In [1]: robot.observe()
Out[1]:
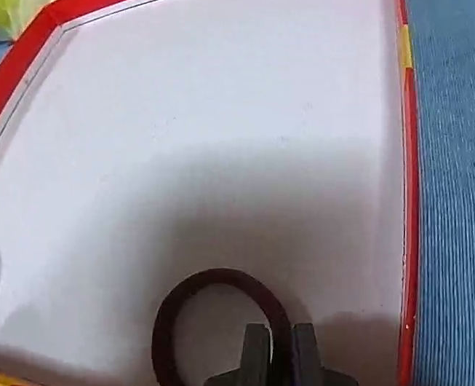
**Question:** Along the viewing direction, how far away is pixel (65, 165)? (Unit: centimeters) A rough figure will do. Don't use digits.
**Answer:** twenty-three centimetres

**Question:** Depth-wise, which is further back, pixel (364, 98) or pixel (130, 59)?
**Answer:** pixel (130, 59)

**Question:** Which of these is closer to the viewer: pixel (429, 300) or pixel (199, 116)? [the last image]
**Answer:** pixel (429, 300)

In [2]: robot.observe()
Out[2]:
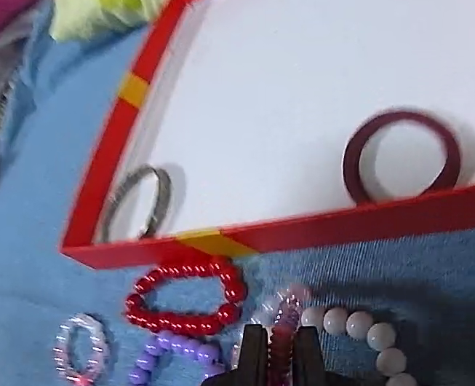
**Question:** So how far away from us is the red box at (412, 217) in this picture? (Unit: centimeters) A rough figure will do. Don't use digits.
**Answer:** fourteen centimetres

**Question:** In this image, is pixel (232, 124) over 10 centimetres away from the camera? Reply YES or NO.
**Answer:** YES

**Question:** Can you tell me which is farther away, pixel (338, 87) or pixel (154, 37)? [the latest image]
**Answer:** pixel (154, 37)

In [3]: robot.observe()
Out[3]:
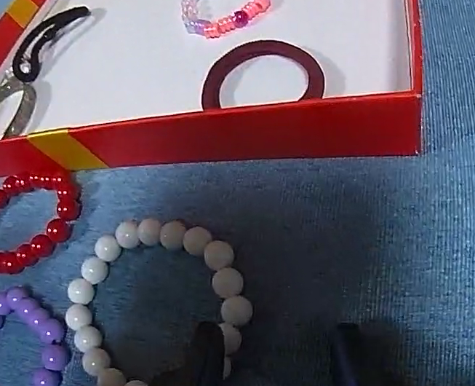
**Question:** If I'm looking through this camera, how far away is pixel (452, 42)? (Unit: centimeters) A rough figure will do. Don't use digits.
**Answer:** sixteen centimetres

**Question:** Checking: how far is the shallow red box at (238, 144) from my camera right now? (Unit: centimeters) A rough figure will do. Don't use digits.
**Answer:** fifteen centimetres

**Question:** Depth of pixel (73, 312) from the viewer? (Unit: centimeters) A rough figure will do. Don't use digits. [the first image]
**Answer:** seventeen centimetres

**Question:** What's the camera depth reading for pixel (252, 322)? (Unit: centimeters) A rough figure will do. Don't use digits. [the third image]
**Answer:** thirteen centimetres

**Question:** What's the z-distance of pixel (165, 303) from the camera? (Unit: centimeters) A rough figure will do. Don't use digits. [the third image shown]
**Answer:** fourteen centimetres

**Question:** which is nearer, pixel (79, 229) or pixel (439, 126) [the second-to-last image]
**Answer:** pixel (439, 126)

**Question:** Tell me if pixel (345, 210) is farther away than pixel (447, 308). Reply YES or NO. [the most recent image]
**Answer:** YES

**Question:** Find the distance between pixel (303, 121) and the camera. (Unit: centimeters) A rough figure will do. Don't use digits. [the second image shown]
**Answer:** twenty-two centimetres

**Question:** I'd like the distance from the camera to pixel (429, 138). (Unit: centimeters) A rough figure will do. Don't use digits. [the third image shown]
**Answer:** fourteen centimetres

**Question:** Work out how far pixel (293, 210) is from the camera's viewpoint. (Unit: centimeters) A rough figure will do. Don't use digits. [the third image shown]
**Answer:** fourteen centimetres

